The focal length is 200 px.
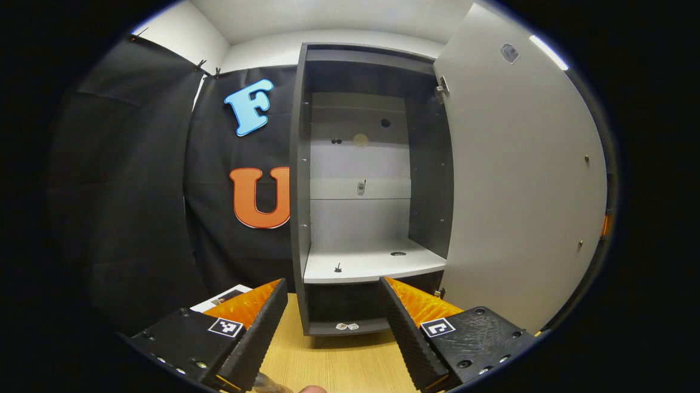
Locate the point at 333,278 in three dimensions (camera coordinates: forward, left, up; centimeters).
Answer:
(33.7, 3.0, -18.0)

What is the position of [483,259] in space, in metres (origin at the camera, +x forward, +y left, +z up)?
(0.272, -0.248, -0.128)

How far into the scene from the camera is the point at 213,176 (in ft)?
2.27

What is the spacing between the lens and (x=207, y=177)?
682 millimetres

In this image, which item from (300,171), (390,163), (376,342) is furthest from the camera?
(390,163)

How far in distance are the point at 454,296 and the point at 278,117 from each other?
97.0 centimetres

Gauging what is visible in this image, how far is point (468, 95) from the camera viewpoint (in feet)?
0.94

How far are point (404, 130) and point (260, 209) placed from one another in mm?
665

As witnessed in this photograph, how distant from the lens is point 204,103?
26.23 inches

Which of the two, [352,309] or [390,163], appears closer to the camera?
[352,309]

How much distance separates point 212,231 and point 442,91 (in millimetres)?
1014

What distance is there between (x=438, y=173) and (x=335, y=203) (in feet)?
1.08

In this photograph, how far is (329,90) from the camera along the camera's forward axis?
581 millimetres

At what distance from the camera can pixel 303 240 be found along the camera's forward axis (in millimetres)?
366

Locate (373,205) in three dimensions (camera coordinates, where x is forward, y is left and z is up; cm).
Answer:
(62.4, -7.9, -3.4)

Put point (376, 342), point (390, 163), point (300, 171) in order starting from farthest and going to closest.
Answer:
point (390, 163) → point (376, 342) → point (300, 171)

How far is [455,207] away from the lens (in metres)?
0.38

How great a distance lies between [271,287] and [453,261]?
0.39 metres

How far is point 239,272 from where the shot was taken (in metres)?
0.70

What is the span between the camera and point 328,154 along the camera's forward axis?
23.96 inches

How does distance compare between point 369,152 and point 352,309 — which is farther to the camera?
point 369,152

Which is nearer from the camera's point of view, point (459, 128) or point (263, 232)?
point (459, 128)

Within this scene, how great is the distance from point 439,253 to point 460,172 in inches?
9.28
